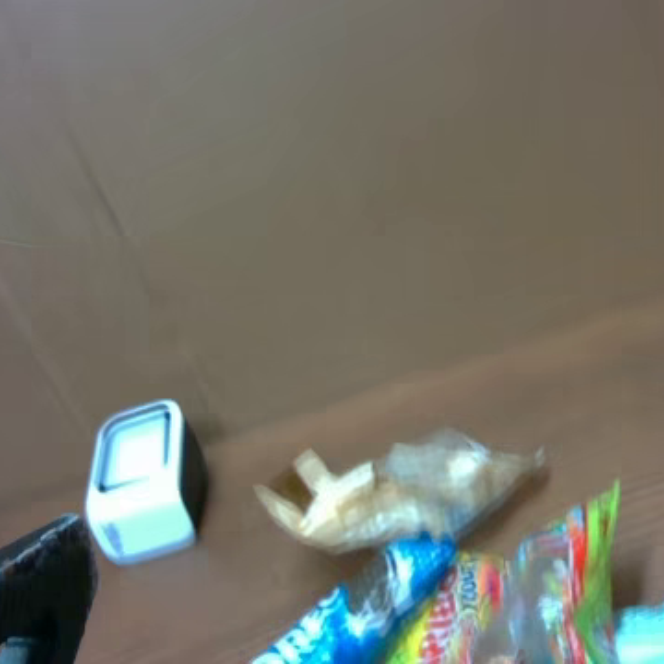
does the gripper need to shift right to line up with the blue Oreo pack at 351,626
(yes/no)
No.
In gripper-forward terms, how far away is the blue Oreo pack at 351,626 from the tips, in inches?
About 7.7 in.
